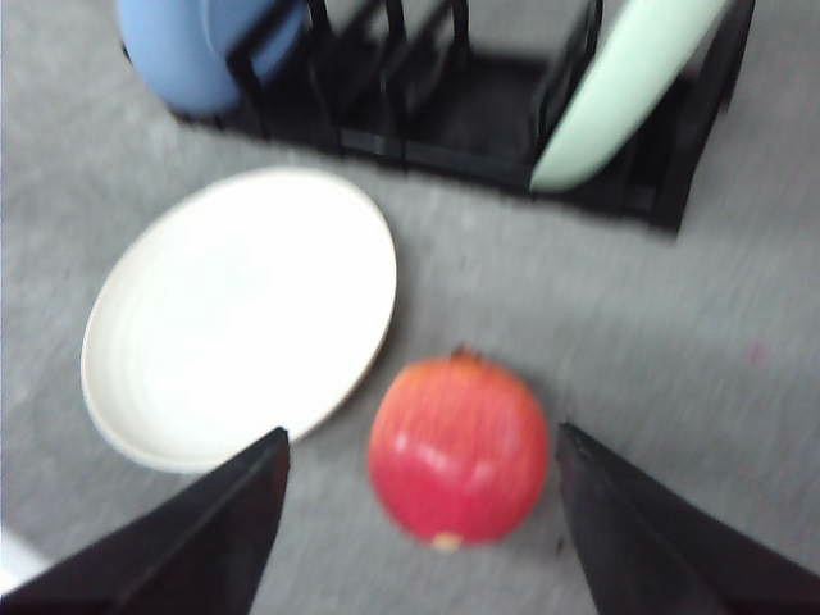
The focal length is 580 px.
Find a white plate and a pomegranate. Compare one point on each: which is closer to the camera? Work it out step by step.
White plate: pixel (242, 314), depth ≈ 37.1 cm
Pomegranate: pixel (460, 449), depth ≈ 21.8 cm
Comparison: 21.8 < 37.1
Closer: pomegranate
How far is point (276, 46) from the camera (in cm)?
43.6
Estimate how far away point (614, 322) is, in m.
0.30
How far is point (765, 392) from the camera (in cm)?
26.8
